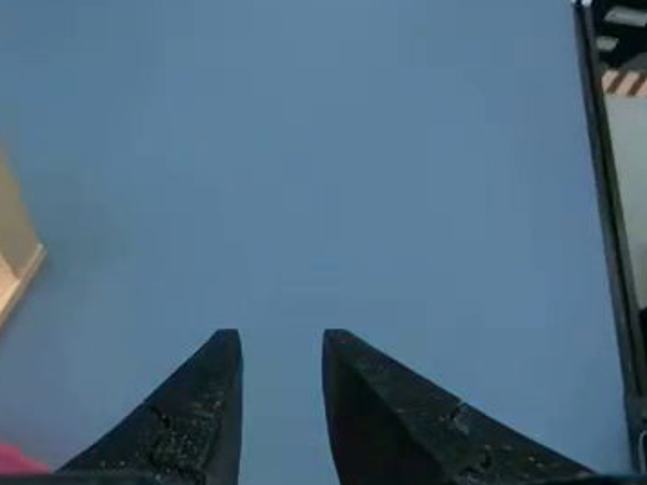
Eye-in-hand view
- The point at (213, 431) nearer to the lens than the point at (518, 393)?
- Yes
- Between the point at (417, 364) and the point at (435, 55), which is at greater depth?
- The point at (435, 55)
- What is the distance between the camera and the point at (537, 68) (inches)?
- 17 inches
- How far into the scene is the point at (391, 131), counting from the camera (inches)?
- 15 inches
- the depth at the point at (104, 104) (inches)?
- 12 inches
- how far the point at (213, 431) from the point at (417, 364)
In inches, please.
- 11 inches
